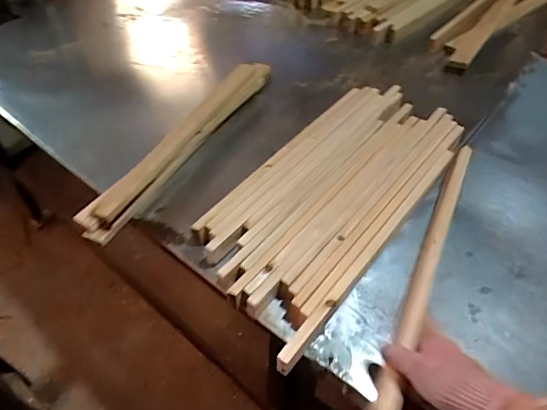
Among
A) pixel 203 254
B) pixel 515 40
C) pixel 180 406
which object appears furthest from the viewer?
pixel 180 406

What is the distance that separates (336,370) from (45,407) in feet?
2.905

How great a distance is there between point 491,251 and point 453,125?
0.772ft

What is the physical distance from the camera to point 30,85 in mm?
1192

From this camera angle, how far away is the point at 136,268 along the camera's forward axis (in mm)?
1262

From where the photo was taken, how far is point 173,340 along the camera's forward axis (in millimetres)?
1358

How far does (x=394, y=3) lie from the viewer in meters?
1.170

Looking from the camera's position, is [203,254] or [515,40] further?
[515,40]

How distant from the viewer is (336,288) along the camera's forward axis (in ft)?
1.986

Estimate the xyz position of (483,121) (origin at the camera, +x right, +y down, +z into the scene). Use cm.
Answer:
(39.1, -15.7, 85.4)

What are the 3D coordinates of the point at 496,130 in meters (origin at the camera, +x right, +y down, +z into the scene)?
(0.415, -0.139, 0.855)

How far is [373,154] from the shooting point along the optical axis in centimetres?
76.7

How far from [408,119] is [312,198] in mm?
265

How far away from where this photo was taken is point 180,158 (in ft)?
2.639

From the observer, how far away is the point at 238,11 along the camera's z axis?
135.8 centimetres

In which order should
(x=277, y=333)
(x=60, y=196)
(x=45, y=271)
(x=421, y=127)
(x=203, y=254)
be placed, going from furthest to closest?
(x=45, y=271)
(x=60, y=196)
(x=421, y=127)
(x=203, y=254)
(x=277, y=333)

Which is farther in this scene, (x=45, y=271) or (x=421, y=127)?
(x=45, y=271)

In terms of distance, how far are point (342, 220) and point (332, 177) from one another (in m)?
0.088

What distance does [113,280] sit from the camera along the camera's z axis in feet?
4.642

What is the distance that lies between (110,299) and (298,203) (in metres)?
0.904

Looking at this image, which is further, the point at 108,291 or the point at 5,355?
the point at 108,291

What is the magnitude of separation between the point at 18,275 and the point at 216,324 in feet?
2.436

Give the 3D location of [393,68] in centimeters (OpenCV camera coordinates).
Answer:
(28.5, -32.9, 107.7)
